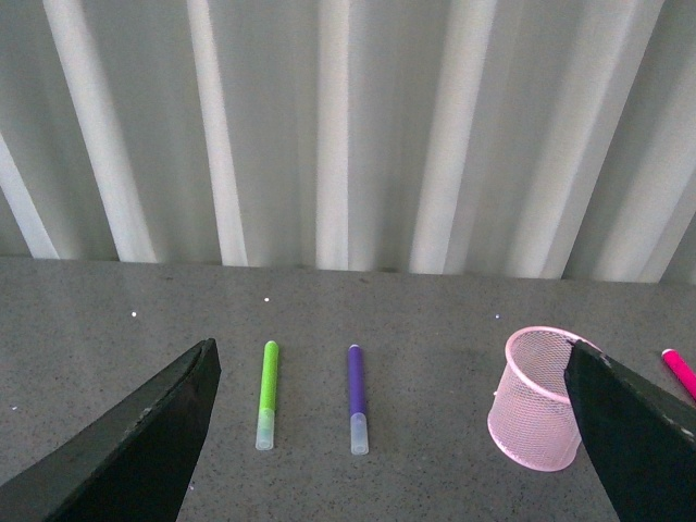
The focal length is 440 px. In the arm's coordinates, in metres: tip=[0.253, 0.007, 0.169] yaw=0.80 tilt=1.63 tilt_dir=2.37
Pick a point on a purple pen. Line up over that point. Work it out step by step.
Purple pen: pixel (356, 397)
Going straight down, the gripper lands: below the picture
Gap right in the picture ≈ 0.007 m
Gap up in the picture ≈ 0.252 m
Picture right, in the arm's axes = (cos(yaw), sin(yaw)) = (cos(0.80), sin(0.80)) = (0.697, 0.717)
Picture up, in the arm's axes = (-sin(yaw), cos(yaw)) = (-0.717, 0.697)
Move = gap right × picture right + gap up × picture up = 0.007 × (0.697, 0.717) + 0.252 × (-0.717, 0.697) = (-0.176, 0.181) m
Goal = tip + move = (0.253, 0.007) + (-0.176, 0.181) = (0.077, 0.188) m
Length of the move = √((-0.176)² + 0.181²) = 0.252 m
Lined up to begin with (within 0.02 m)? 0.252 ≥ 0.02, so no
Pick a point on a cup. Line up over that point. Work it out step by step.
Cup: pixel (538, 399)
Going straight down, the gripper lands: below the picture
Gap right in the picture ≈ 0.148 m
Gap up in the picture ≈ 0.179 m
Picture right, in the arm's axes = (cos(yaw), sin(yaw)) = (cos(0.80), sin(0.80)) = (0.697, 0.717)
Picture up, in the arm's axes = (-sin(yaw), cos(yaw)) = (-0.717, 0.697)
Move = gap right × picture right + gap up × picture up = 0.148 × (0.697, 0.717) + 0.179 × (-0.717, 0.697) = (-0.025, 0.231) m
Goal = tip + move = (0.253, 0.007) + (-0.025, 0.231) = (0.228, 0.238) m
Length of the move = √((-0.025)² + 0.231²) = 0.232 m
Lined up to begin with (within 0.02 m)? 0.232 ≥ 0.02, so no
